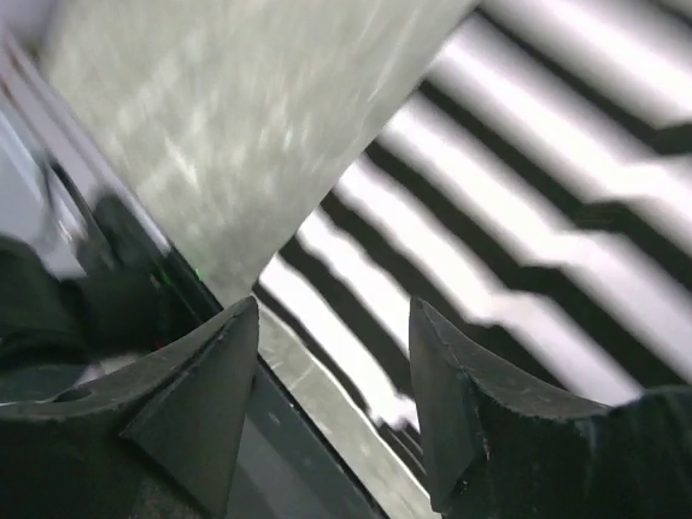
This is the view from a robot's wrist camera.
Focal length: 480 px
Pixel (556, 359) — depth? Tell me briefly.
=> In this image, the depth of pixel (556, 359) is roughly 0.216m.
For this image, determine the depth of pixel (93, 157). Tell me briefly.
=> Pixel (93, 157) lies at roughly 0.383m from the camera.
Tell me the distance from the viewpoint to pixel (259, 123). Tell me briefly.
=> The estimated depth of pixel (259, 123) from the camera is 0.293m.
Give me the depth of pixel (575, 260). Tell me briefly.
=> Looking through the camera, pixel (575, 260) is about 0.207m away.
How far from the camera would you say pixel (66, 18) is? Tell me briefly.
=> Pixel (66, 18) has a depth from the camera of 0.392m.
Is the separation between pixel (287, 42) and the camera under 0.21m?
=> no
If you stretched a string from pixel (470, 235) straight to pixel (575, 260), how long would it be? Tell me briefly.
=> Measured in 3D, the distance from pixel (470, 235) to pixel (575, 260) is 0.048m.
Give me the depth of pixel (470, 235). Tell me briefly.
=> In camera coordinates, pixel (470, 235) has a depth of 0.231m.
